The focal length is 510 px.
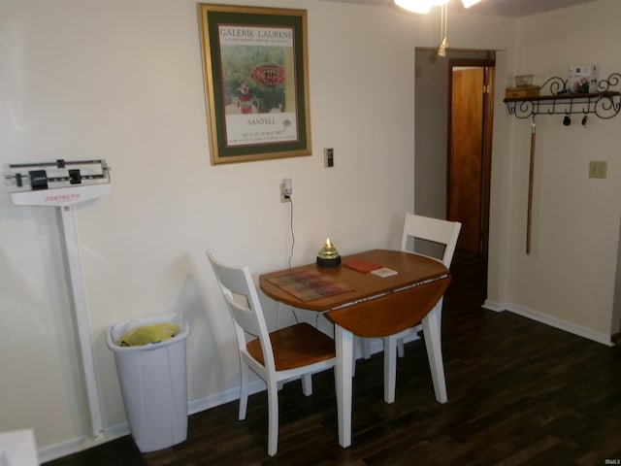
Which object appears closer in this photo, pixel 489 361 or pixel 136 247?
pixel 136 247

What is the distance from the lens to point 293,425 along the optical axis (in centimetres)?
257

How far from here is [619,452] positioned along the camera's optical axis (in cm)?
224

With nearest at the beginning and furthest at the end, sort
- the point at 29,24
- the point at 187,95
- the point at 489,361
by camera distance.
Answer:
1. the point at 29,24
2. the point at 187,95
3. the point at 489,361

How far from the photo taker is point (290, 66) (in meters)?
2.71

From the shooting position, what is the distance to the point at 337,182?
9.88ft

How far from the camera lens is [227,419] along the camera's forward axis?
104 inches

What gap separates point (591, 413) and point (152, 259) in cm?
230

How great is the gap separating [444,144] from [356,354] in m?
2.46

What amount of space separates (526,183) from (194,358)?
2.54 m

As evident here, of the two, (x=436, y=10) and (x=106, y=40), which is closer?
(x=106, y=40)

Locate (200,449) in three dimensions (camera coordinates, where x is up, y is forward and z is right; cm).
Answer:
(-103, 242, -52)

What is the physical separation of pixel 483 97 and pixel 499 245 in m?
1.71

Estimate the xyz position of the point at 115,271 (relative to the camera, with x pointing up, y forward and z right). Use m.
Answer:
(-0.18, 2.42, -0.92)

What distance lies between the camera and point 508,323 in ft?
12.0

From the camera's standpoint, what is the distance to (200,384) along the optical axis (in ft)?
9.00

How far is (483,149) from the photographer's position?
498 cm

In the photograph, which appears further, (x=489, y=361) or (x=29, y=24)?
(x=489, y=361)

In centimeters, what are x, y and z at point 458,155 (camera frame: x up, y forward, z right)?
(79, 525, 152)

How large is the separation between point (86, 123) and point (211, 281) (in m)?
0.97

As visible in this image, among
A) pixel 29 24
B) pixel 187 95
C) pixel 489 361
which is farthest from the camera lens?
pixel 489 361

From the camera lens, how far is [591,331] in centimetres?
335

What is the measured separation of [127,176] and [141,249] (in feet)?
1.16
